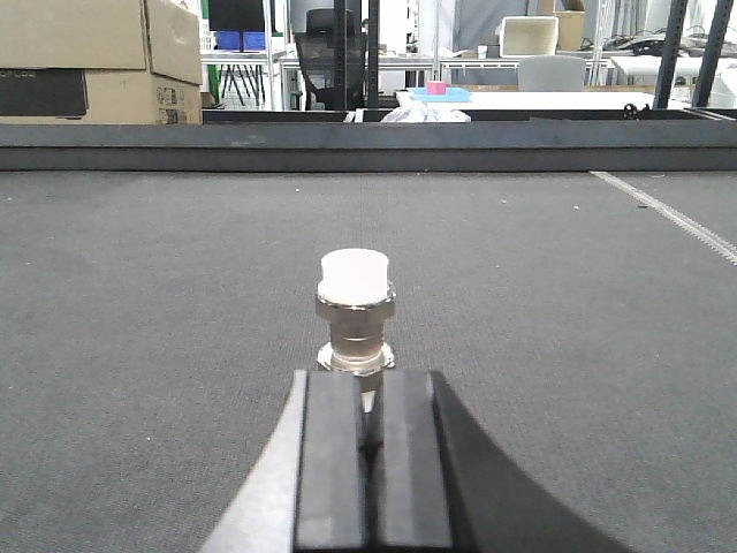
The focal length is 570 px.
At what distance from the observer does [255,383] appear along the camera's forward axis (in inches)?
15.66

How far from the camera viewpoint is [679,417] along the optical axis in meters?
0.356

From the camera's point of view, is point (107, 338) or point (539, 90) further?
point (539, 90)

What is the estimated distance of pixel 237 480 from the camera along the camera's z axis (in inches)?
12.36

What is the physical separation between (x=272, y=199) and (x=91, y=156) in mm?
358

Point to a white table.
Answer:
[518,103]

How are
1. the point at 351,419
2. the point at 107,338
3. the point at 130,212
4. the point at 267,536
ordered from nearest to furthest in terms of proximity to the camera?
the point at 267,536, the point at 351,419, the point at 107,338, the point at 130,212

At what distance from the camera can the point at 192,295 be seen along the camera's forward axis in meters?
0.526

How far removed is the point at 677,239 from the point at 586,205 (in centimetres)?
14.5

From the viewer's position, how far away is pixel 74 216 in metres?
0.735

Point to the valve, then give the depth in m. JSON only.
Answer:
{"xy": [355, 317], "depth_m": 0.302}

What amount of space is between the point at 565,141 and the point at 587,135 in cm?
3.6

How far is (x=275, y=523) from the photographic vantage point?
0.247 ft

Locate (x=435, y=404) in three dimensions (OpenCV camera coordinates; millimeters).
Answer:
(12, 26, 99)

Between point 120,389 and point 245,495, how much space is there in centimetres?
35.0

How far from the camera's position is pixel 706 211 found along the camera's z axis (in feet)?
2.429

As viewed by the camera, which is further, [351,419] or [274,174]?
[274,174]

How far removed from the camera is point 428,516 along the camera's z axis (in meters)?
0.077

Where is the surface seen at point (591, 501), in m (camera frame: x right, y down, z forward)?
(0.116, 0.126, 0.297)
